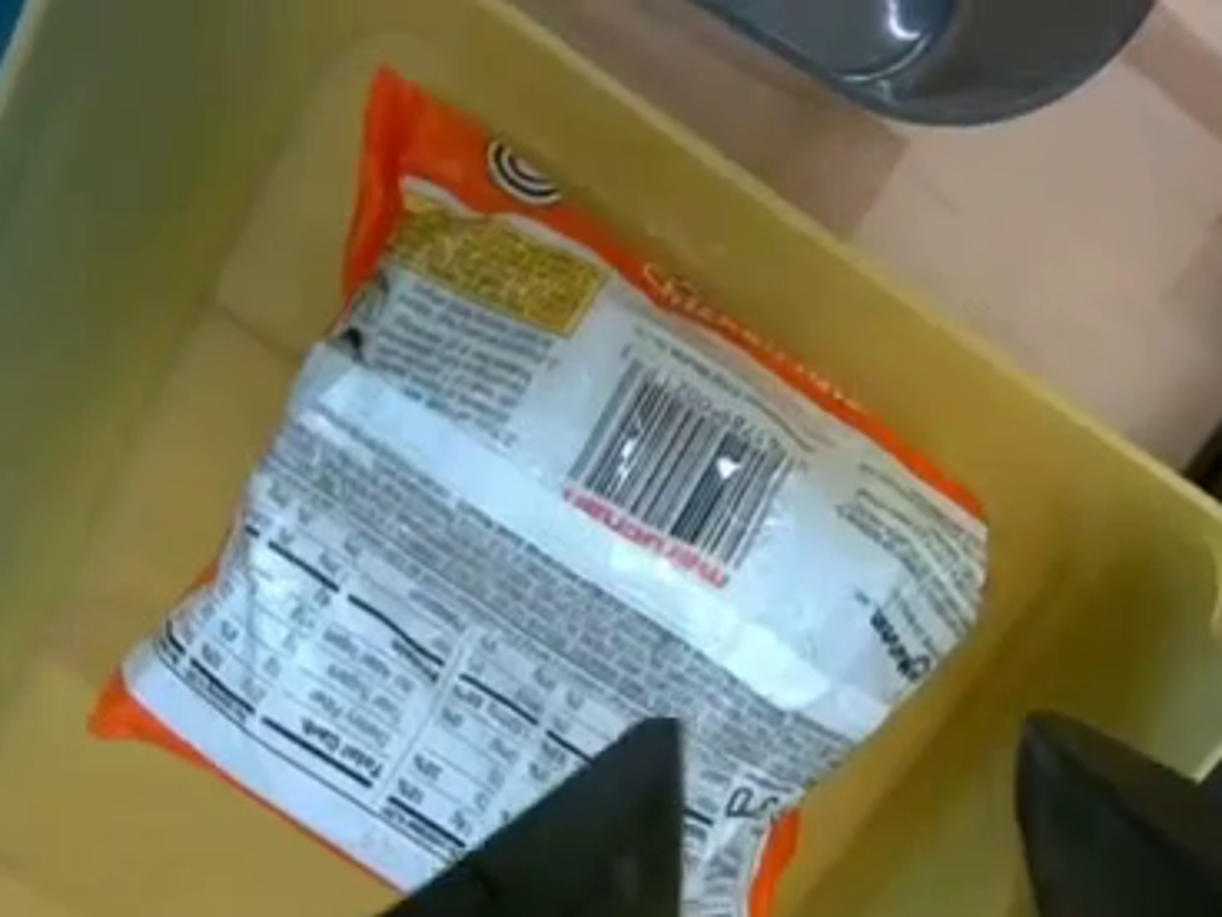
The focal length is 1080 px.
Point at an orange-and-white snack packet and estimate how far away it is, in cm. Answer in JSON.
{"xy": [566, 546], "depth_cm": 17.9}
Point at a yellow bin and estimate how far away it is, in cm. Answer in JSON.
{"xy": [1180, 599], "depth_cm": 18.7}
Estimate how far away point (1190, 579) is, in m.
0.183
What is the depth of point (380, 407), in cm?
17.0
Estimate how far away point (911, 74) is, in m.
0.193
